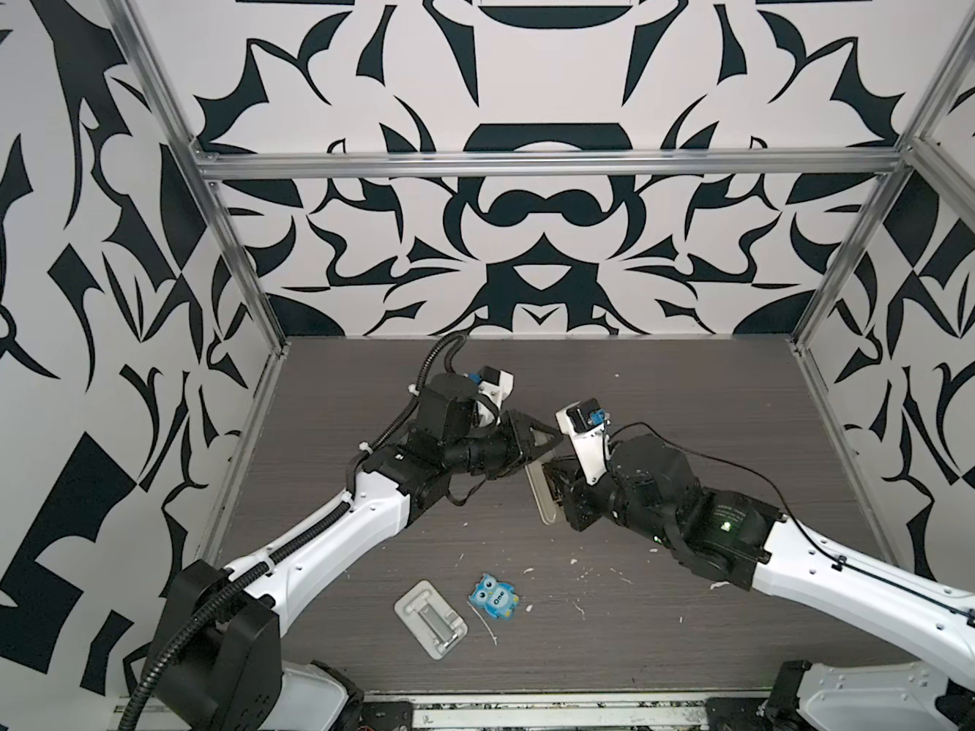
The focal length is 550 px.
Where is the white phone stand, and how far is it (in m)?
(438, 628), 0.821 m
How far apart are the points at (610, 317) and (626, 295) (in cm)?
6.9
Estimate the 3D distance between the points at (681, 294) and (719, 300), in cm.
8.7
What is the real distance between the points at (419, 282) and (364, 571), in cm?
59.0
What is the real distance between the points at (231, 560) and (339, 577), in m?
0.102
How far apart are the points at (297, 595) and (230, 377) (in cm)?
76.7
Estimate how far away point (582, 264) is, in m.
1.128
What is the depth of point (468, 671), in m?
0.808
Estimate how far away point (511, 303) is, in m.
1.205
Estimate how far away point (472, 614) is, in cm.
85.6
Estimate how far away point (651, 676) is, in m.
0.802
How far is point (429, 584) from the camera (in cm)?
87.5
